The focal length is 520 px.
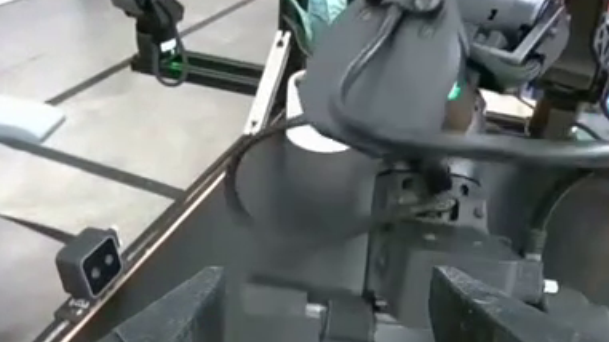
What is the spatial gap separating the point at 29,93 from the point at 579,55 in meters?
2.902

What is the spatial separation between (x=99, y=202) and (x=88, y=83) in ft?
4.017

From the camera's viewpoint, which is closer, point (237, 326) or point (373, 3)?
point (373, 3)

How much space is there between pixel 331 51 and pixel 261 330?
28.5 cm

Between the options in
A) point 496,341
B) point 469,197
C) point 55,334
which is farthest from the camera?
point 55,334

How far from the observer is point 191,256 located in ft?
1.649

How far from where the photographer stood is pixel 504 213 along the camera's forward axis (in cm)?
58.9

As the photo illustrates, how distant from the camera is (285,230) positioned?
541 mm

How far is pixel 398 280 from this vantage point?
23.2cm

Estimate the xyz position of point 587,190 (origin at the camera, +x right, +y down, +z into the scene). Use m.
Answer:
(0.343, 0.025, 0.637)

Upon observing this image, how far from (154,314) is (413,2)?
0.159 meters

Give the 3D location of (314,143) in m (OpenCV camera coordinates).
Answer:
(0.012, -0.035, 0.688)

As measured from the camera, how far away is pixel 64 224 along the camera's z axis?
1.907 m

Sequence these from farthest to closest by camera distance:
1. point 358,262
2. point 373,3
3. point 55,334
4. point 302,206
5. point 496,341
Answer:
point 302,206 > point 358,262 > point 55,334 > point 373,3 > point 496,341

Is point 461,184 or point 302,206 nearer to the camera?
point 461,184

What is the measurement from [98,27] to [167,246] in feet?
12.309

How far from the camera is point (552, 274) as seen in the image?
504mm

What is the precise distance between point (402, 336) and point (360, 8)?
29.9cm

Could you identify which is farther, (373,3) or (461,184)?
(461,184)

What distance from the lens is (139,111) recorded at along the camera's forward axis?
2.731 meters

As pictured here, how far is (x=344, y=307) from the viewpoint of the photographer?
0.810 ft

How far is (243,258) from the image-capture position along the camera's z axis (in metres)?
0.504

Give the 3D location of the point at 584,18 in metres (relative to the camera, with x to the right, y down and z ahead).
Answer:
(0.287, -0.156, 0.552)
